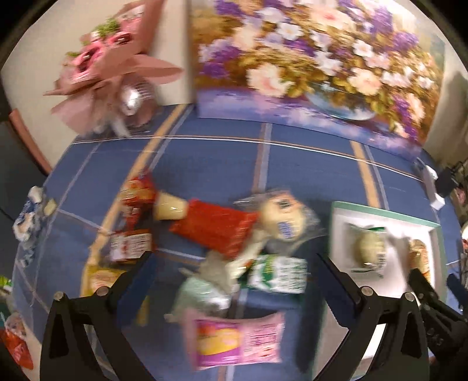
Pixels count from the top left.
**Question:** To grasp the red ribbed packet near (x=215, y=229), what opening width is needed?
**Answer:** 0.054 m.

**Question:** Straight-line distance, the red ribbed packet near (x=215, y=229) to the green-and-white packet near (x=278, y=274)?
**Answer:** 0.087 m.

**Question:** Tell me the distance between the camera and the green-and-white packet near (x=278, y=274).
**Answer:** 0.178 m.

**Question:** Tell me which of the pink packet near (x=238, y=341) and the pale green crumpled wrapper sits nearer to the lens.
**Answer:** The pink packet.

